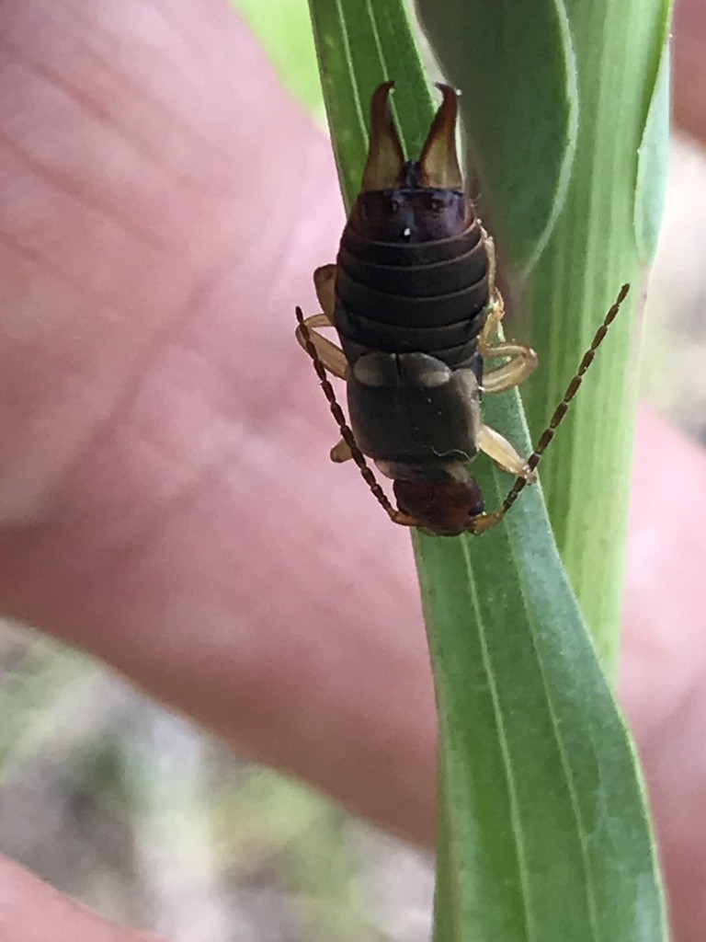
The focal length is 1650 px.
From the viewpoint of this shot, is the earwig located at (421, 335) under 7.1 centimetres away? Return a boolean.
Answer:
True
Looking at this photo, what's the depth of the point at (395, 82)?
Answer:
3.8 centimetres, roughly.
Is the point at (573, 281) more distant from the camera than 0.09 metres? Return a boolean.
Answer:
False
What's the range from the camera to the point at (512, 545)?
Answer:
The depth is 4.0 centimetres.
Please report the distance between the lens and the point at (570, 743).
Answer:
Roughly 4.0 centimetres from the viewpoint.
